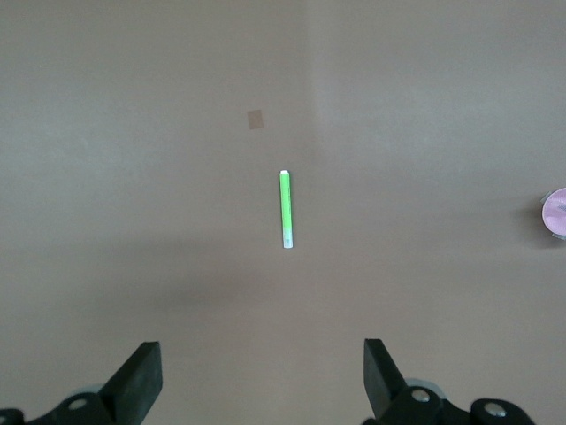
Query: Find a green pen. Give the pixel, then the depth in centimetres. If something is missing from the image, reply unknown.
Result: (285, 210), 58.7 cm
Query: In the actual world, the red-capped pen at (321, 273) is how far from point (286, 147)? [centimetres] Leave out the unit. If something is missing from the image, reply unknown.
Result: unknown
